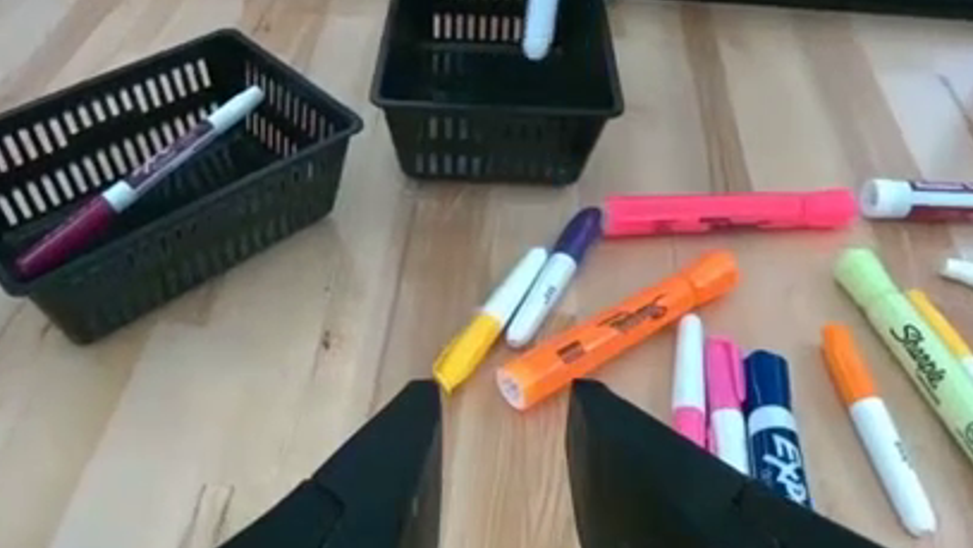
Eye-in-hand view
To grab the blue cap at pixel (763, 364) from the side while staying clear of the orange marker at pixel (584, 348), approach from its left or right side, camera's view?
right
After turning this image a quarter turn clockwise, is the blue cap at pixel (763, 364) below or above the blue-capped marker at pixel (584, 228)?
below
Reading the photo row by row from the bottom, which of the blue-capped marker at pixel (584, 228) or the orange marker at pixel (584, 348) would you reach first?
the orange marker
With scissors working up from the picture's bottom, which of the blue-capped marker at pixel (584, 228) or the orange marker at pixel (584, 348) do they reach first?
the orange marker
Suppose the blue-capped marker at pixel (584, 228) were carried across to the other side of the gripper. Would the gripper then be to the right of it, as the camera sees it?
yes
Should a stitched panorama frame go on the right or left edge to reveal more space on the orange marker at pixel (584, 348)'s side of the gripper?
right
